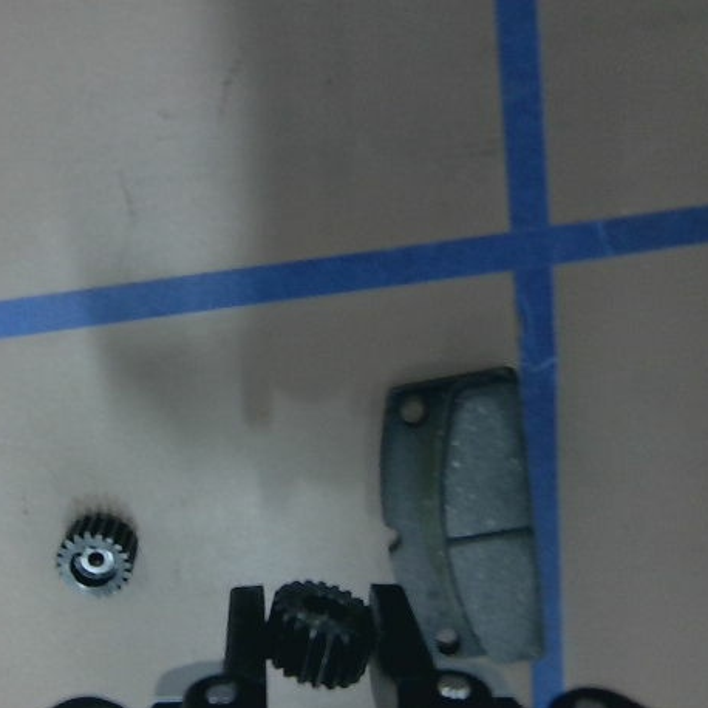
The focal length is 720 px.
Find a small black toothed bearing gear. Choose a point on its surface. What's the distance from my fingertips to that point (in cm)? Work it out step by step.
Where the fingertips would meet: pixel (316, 630), depth ≈ 16.0 cm
Small black toothed bearing gear: pixel (320, 626), depth ≈ 13.7 cm
Ahead = object depth − fingertip depth = 13.7 − 16.0 = -2.3 cm
Right of the fingertips ≈ -0.1 cm
Down from the fingertips ≈ -0.9 cm
Total distance = √(ahead² + right² + down²) = √((-2.3)² + (-0.1)² + (-0.9)²) = 2.5 cm
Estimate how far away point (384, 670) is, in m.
0.127
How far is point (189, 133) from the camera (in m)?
0.176
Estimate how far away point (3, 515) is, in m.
0.207
